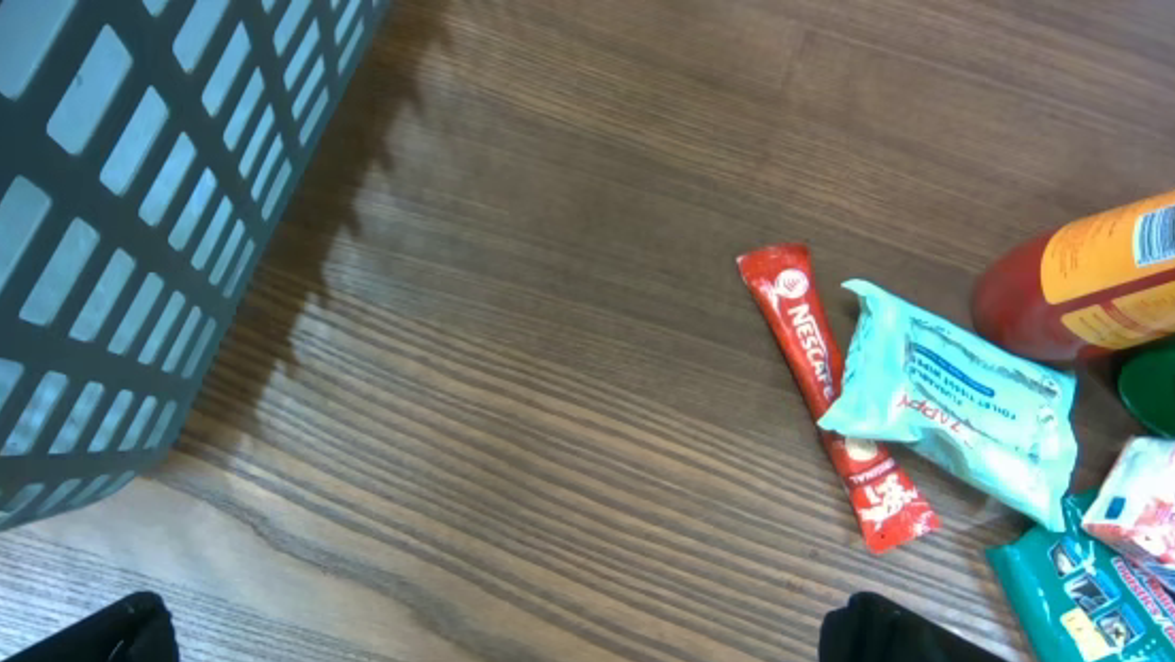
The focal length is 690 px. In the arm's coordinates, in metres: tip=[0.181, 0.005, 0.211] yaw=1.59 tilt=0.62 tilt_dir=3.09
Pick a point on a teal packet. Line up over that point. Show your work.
Teal packet: at (941, 394)
Going straight down, the gripper lands at: (483, 536)
Offset right in the picture ≈ 0.200 m
Offset up in the picture ≈ 0.064 m
Picture right, in the arm's axes = (cos(yaw), sin(yaw)) = (cos(1.59), sin(1.59)) = (-0.019, 1.000)
Picture up, in the arm's axes = (-sin(yaw), cos(yaw)) = (-1.000, -0.019)
Move = offset right × picture right + offset up × picture up = 0.200 × (-0.019, 1.000) + 0.064 × (-1.000, -0.019) = (-0.068, 0.199) m
New position = tip + move = (0.181, 0.005) + (-0.068, 0.199) = (0.113, 0.204) m
Length of the move = √((-0.068)² + 0.199²) = 0.210 m
Lined up before moving (within 0.02 m)? 0.210 ≥ 0.02, so no
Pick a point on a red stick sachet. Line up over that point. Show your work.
Red stick sachet: at (895, 511)
Going straight down, the gripper lands at: (483, 536)
Offset right in the picture ≈ 0.189 m
Offset up in the picture ≈ 0.012 m
Picture right, in the arm's axes = (cos(yaw), sin(yaw)) = (cos(1.59), sin(1.59)) = (-0.019, 1.000)
Picture up, in the arm's axes = (-sin(yaw), cos(yaw)) = (-1.000, -0.019)
Move = offset right × picture right + offset up × picture up = 0.189 × (-0.019, 1.000) + 0.012 × (-1.000, -0.019) = (-0.016, 0.189) m
New position = tip + move = (0.181, 0.005) + (-0.016, 0.189) = (0.165, 0.194) m
Length of the move = √((-0.016)² + 0.189²) = 0.190 m
Lined up before moving (within 0.02 m)? 0.190 ≥ 0.02, so no
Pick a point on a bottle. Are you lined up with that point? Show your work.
Bottle: at (1084, 294)
Going straight down, the gripper lands at: (483, 536)
Offset right in the picture ≈ 0.247 m
Offset up in the picture ≈ 0.103 m
Picture right, in the arm's axes = (cos(yaw), sin(yaw)) = (cos(1.59), sin(1.59)) = (-0.019, 1.000)
Picture up, in the arm's axes = (-sin(yaw), cos(yaw)) = (-1.000, -0.019)
Move = offset right × picture right + offset up × picture up = 0.247 × (-0.019, 1.000) + 0.103 × (-1.000, -0.019) = (-0.108, 0.245) m
New position = tip + move = (0.181, 0.005) + (-0.108, 0.245) = (0.073, 0.250) m
Length of the move = √((-0.108)² + 0.245²) = 0.268 m
Lined up (within 0.02 m)? 0.268 ≥ 0.02, so no
